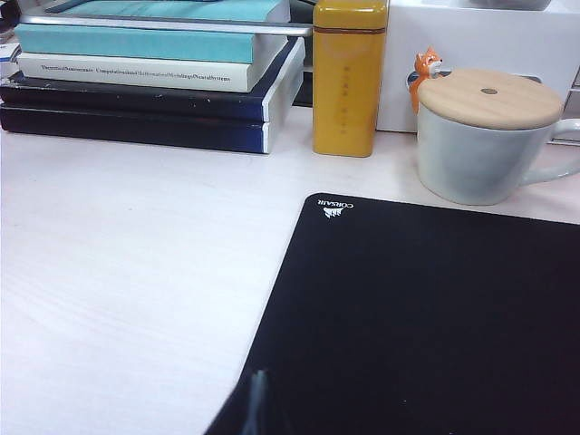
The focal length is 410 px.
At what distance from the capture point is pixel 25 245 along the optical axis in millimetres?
302

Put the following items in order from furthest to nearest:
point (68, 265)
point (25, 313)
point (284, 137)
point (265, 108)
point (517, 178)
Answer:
point (284, 137) → point (265, 108) → point (517, 178) → point (68, 265) → point (25, 313)

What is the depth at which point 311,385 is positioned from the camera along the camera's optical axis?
8.43 inches

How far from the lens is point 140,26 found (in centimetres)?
41.0

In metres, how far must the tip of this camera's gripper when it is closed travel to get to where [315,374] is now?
0.13

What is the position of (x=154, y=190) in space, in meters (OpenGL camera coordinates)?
(-0.122, 0.022, -0.359)

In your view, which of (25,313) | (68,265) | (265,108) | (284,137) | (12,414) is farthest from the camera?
(284,137)

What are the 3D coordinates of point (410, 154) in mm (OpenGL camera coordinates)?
(114, 61, -408)

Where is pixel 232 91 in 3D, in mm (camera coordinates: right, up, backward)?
(-62, 122, -405)

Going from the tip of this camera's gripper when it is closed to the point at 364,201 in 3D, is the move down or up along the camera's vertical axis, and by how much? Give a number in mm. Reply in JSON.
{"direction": "up", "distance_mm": 49}

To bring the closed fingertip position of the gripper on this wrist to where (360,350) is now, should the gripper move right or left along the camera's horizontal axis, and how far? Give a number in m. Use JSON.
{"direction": "right", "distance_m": 0.045}

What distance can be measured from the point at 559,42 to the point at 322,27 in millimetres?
211

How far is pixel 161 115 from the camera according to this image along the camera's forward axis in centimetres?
41.4

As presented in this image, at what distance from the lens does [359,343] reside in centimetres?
23.4

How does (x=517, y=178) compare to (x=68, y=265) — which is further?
(x=517, y=178)

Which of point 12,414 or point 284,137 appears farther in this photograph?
point 284,137

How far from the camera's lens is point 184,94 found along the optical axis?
1.330 feet

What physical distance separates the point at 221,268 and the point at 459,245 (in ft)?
0.56

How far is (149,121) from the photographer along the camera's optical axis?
16.30 inches

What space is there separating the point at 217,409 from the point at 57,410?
0.08m

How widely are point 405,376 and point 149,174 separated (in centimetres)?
27.8

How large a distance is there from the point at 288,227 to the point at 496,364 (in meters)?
0.17

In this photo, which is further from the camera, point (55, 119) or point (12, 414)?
point (55, 119)

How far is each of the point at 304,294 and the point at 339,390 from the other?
0.07 meters

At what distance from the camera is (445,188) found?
1.131 feet

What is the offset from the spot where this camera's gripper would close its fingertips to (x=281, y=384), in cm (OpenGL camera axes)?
(0.2, -5.0, -11.9)

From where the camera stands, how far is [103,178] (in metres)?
0.37
